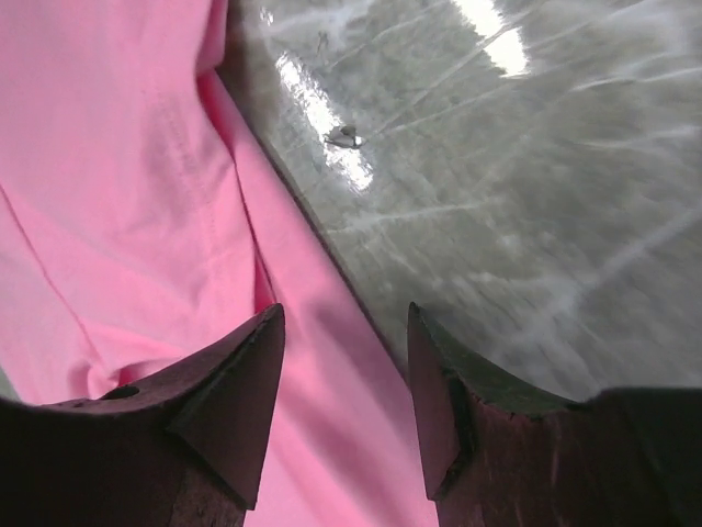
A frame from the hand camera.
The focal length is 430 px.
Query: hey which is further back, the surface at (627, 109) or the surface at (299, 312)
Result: the surface at (299, 312)
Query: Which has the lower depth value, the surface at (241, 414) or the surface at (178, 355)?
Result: the surface at (241, 414)
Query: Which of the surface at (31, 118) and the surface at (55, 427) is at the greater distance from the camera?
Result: the surface at (31, 118)
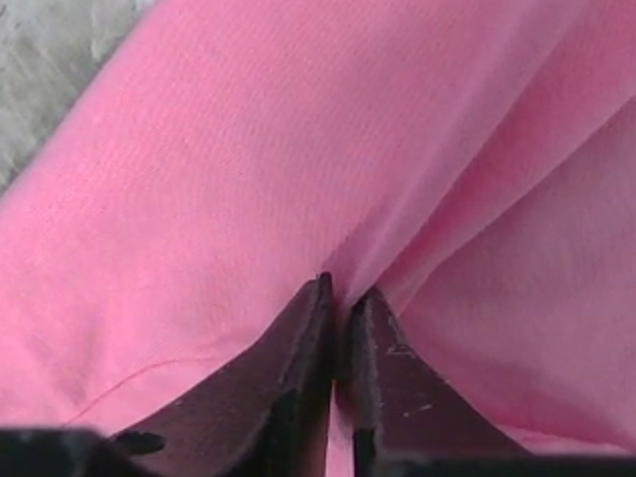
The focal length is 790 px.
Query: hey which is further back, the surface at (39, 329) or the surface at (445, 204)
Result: the surface at (39, 329)
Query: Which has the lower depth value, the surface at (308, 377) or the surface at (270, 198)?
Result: the surface at (308, 377)
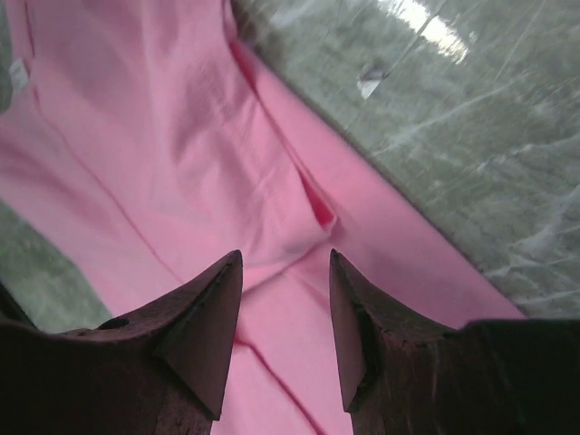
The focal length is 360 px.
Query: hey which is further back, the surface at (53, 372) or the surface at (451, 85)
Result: the surface at (451, 85)
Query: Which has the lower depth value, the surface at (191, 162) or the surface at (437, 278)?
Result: the surface at (437, 278)
